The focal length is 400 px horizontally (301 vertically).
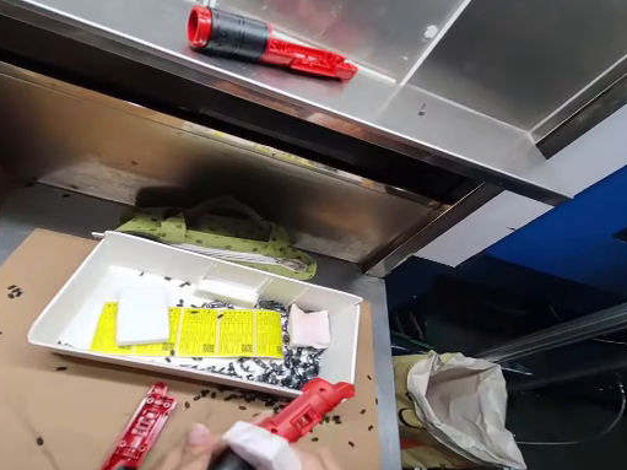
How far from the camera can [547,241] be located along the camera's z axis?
72.9 cm

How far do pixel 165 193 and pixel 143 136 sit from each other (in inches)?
5.76

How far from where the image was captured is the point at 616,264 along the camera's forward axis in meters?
0.810

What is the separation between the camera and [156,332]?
51.8 cm

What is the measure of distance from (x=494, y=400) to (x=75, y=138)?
1123mm

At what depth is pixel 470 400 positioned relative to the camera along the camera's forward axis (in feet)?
3.424

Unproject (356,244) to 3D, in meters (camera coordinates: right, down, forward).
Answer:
(0.081, 0.023, 0.746)

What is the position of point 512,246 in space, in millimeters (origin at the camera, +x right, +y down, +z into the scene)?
(369, 28, 741)

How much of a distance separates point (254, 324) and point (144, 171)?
0.351 metres

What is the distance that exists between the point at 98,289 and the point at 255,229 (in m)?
0.246

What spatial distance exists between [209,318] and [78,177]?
0.357 m

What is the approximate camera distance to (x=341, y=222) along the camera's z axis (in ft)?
2.337

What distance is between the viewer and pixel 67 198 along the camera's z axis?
25.92 inches

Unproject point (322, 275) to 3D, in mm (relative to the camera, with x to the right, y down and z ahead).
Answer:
(18, 102, 757)

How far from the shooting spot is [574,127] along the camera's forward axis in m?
0.456

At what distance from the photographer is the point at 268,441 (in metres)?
0.249

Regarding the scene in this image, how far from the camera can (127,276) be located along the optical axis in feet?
1.899
